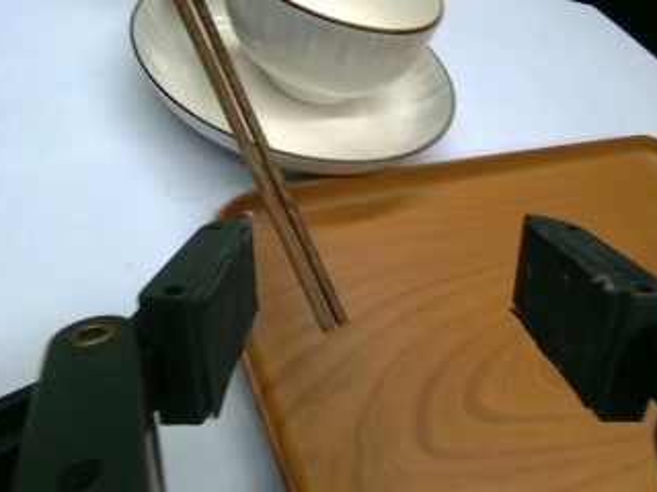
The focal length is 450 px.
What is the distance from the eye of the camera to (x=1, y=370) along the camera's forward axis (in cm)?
14.9

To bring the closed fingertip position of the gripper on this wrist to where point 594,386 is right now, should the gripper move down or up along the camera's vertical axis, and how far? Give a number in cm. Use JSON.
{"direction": "down", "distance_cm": 2.3}

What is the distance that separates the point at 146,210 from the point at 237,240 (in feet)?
0.406

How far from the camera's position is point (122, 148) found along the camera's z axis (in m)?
0.216

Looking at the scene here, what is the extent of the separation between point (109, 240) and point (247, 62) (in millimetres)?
140

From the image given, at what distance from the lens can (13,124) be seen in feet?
0.688

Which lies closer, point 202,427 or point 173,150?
point 202,427

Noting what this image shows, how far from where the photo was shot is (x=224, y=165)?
22.6 cm

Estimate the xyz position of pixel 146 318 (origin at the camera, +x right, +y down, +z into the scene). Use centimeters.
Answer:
(-2.9, 1.2, 7.3)

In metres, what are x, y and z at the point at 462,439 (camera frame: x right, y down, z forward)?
(0.052, 0.075, 0.167)

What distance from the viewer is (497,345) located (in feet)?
0.642

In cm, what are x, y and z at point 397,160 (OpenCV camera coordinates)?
(3.4, -4.2, 21.6)

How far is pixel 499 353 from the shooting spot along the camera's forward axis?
0.635 feet

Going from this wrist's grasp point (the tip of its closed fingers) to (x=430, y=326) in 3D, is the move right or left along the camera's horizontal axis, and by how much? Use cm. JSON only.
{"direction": "right", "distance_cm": 2.7}

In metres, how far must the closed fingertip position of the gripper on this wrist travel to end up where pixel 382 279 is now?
0.094

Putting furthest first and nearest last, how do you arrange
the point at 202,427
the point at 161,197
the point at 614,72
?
the point at 614,72 → the point at 161,197 → the point at 202,427

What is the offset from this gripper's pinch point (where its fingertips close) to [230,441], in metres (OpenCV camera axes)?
(-0.050, 0.064, 0.041)

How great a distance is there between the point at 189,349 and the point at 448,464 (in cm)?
12.8

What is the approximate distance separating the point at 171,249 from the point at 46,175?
0.063m

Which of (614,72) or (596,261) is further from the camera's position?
(614,72)

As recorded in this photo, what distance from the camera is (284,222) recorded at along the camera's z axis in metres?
0.167

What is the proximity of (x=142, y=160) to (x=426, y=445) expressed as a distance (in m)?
0.176

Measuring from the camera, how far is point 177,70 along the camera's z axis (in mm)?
245

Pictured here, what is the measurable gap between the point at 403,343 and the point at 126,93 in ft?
0.621

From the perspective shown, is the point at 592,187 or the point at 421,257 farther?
the point at 592,187

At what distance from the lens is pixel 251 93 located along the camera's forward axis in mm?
253

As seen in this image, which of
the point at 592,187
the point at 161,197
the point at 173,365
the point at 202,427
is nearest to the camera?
the point at 173,365
